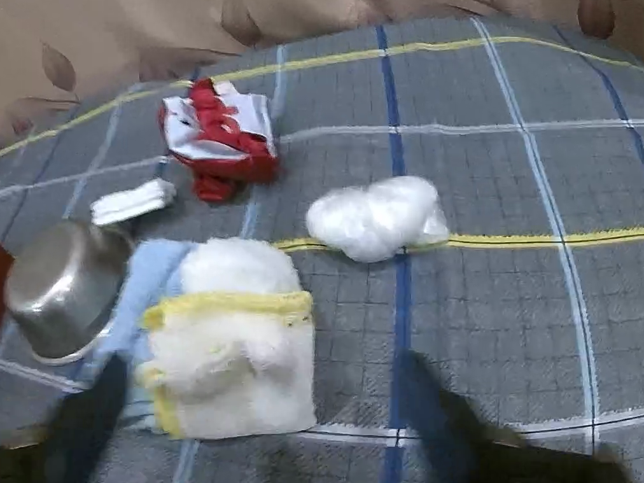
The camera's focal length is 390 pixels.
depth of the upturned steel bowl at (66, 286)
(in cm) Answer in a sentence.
Along the camera's viewing axis, the upturned steel bowl at (66, 286) is 23.7cm out.

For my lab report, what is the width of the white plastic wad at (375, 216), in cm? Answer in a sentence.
The white plastic wad at (375, 216) is roughly 4.1cm across.

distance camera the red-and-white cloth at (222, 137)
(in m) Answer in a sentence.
The red-and-white cloth at (222, 137) lies at roughly 0.276m from the camera.

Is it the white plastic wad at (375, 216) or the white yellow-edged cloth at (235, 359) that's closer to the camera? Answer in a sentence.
Measured from the camera, the closer of the white plastic wad at (375, 216) and the white yellow-edged cloth at (235, 359) is the white yellow-edged cloth.

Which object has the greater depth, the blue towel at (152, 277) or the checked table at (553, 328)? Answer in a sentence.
Out of the blue towel at (152, 277) and the checked table at (553, 328), the one further from the camera is the blue towel.

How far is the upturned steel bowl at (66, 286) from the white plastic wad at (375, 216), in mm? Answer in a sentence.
The white plastic wad at (375, 216) lies at a distance from the upturned steel bowl at (66, 286) of about 197mm.

